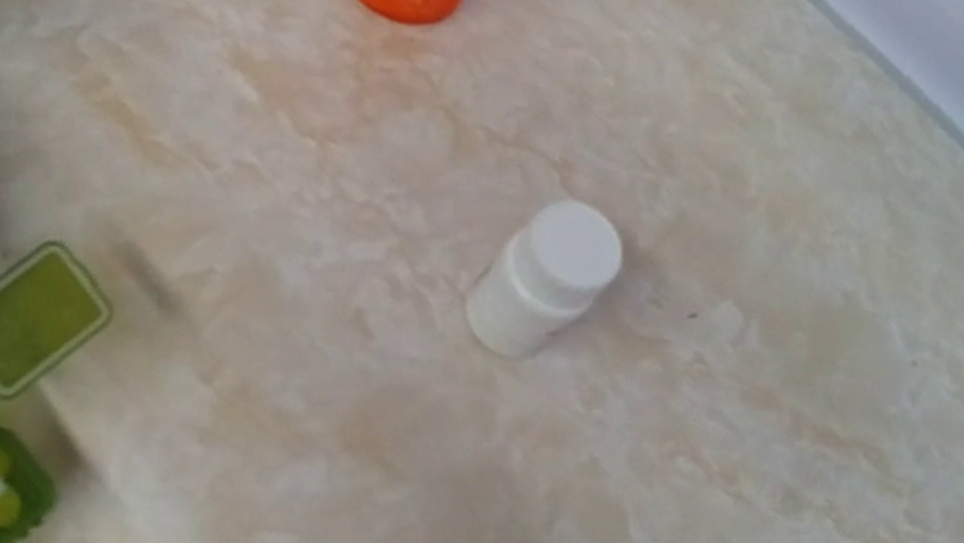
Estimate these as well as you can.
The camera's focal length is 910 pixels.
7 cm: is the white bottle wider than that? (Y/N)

N

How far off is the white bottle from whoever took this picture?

That's 26.2 cm.

